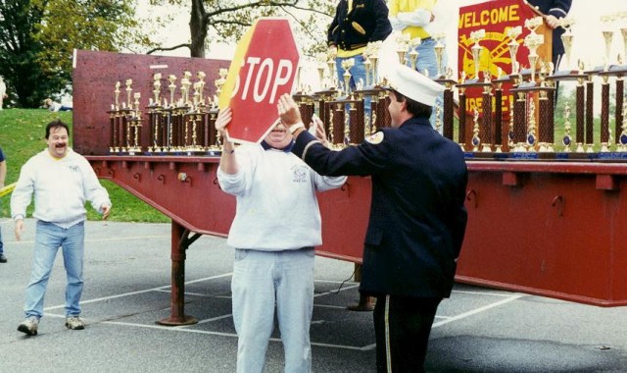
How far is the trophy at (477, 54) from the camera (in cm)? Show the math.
Endpoints: (477, 29), (477, 79)
Physical span ≈ 27.7 cm
Span in the image = 79 - 29 = 50 px
Focal length ≈ 900 px
Distance = focal length × physical span / span in the image = 900 × 27.7 / 50 = 498.6 cm
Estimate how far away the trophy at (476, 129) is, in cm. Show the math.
Endpoints: (476, 107), (475, 151)
Physical span ≈ 23.8 cm
Span in the image = √((476 - 475)² + (151 - 107)²) = 44 px
Distance = focal length × physical span / span in the image = 900 × 23.8 / 44 = 486.8 cm
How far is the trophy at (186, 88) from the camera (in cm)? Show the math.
Endpoints: (186, 70), (185, 105)
Physical span ≈ 31.3 cm
Span in the image = √((186 - 185)² + (105 - 70)²) = 35 px
Distance = focal length × physical span / span in the image = 900 × 31.3 / 35 = 804.9 cm
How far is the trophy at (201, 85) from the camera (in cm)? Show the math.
Endpoints: (200, 71), (199, 103)
Physical span ≈ 28.5 cm
Span in the image = √((200 - 199)² + (103 - 71)²) = 32 px
Distance = focal length × physical span / span in the image = 900 × 28.5 / 32 = 801.6 cm
